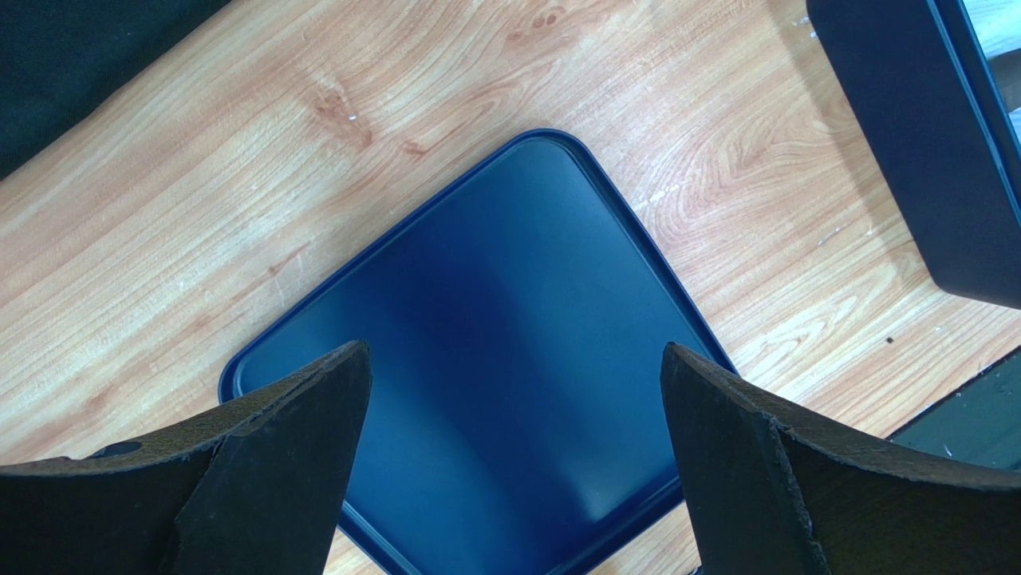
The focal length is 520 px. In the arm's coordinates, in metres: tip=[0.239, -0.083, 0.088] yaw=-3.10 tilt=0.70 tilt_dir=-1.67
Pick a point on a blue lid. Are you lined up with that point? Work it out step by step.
Blue lid: at (515, 304)
Going straight down, the gripper lands at: (494, 301)
Error right in the picture ≈ 0.009 m
Error up in the picture ≈ -0.001 m
Picture right, in the arm's axes = (cos(yaw), sin(yaw)) = (cos(-3.10), sin(-3.10)) = (-0.999, -0.042)
Picture up, in the arm's axes = (-sin(yaw), cos(yaw)) = (0.042, -0.999)
Move = error right × picture right + error up × picture up = 0.009 × (-0.999, -0.042) + (-0.001) × (0.042, -0.999) = (-0.009, 0.001) m
Goal = tip + move = (0.239, -0.083) + (-0.009, 0.001) = (0.230, -0.082) m
Distance to move = √((-0.009)² + 0.001²) = 0.009 m
Lined up (within 0.02 m)? 0.009 < 0.02, so yes
